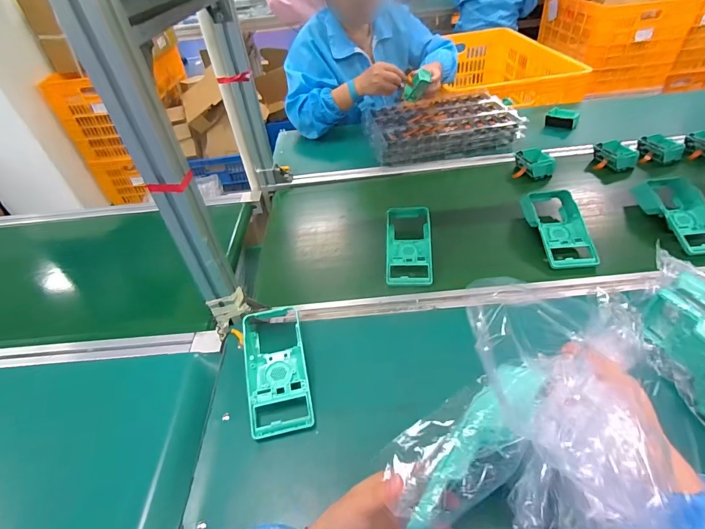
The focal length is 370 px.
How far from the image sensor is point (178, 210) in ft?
1.51

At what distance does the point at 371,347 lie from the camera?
0.56 m

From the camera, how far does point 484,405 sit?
0.34 meters

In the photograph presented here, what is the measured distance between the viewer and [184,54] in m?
2.26

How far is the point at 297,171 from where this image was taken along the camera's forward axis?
1.12m

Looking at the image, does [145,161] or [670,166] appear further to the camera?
[670,166]

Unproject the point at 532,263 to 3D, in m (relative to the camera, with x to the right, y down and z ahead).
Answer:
(0.328, -0.002, 0.680)

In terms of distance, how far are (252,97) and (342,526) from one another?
2.638 feet

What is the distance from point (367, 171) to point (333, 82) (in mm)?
358

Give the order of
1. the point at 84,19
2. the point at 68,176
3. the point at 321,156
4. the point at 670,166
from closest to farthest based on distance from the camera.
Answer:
1. the point at 84,19
2. the point at 670,166
3. the point at 321,156
4. the point at 68,176

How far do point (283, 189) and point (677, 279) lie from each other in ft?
2.61

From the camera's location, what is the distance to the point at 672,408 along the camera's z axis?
0.47 meters

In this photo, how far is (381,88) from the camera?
1.00 meters

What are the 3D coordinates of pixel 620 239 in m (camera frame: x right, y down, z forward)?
(0.521, -0.048, 0.724)

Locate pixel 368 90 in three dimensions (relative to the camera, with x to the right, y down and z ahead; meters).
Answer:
(0.045, -0.475, 1.018)

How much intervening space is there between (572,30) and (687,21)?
511mm

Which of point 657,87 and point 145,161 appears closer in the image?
point 145,161

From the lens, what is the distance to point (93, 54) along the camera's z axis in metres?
0.35

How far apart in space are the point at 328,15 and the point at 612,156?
879 mm

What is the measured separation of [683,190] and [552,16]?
7.058 feet

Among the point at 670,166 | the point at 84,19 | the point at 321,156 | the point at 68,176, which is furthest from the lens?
the point at 68,176

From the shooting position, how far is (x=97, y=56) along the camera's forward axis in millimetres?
353

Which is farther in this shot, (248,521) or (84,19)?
(248,521)
